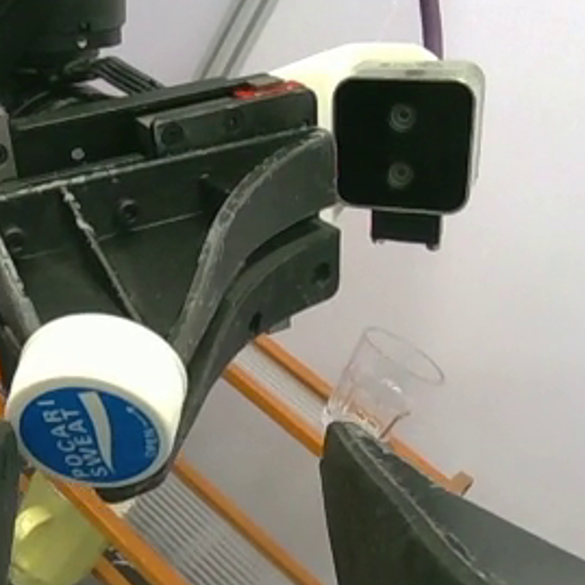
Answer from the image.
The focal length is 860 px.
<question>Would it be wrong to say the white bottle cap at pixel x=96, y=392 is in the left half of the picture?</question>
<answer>No</answer>
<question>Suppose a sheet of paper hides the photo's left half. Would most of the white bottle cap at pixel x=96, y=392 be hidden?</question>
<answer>Yes</answer>
